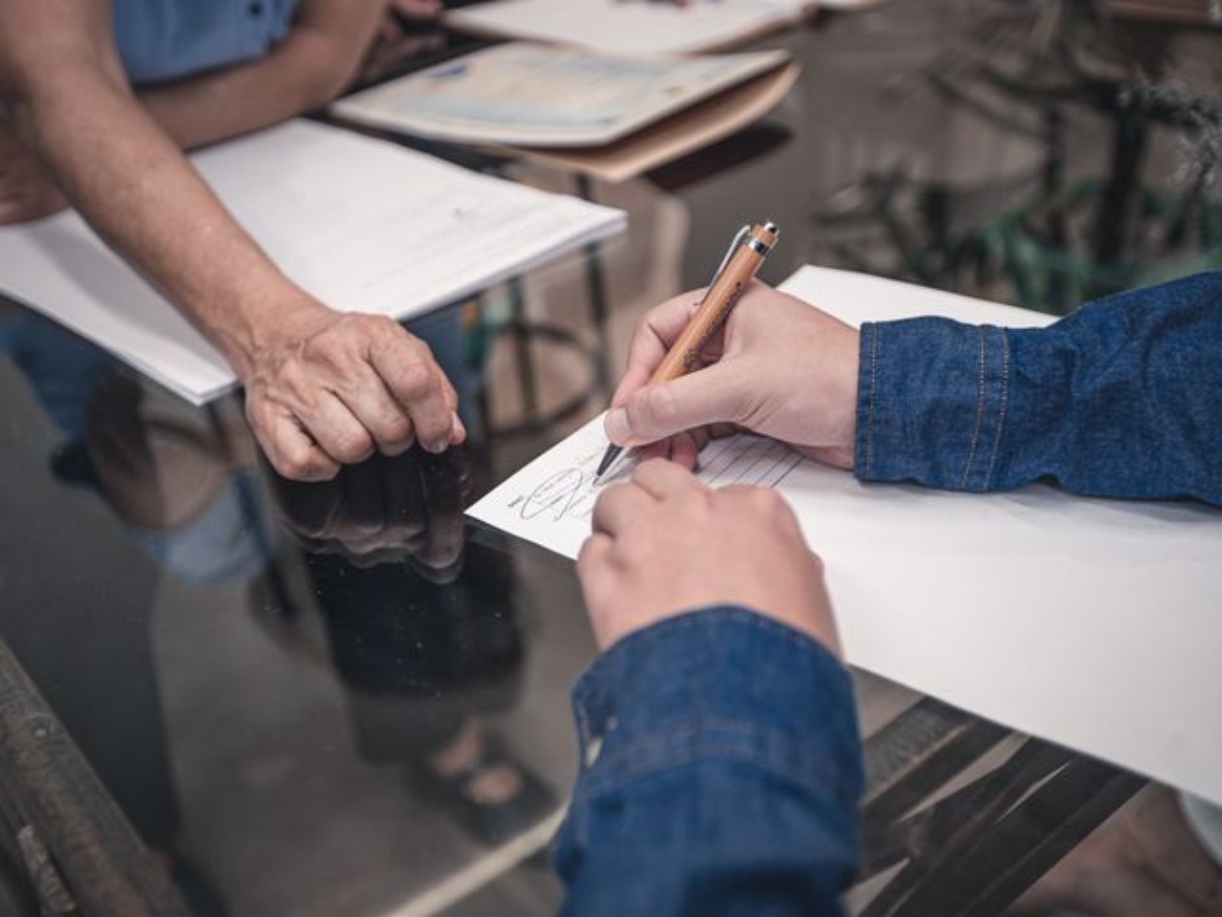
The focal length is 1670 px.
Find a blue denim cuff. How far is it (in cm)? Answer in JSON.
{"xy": [718, 705], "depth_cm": 56.0}
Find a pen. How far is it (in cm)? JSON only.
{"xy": [711, 312], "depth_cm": 73.6}
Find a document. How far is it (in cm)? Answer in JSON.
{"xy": [547, 96], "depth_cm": 111.4}
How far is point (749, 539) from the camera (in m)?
0.623
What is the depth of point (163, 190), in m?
0.857
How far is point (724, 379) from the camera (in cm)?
70.9
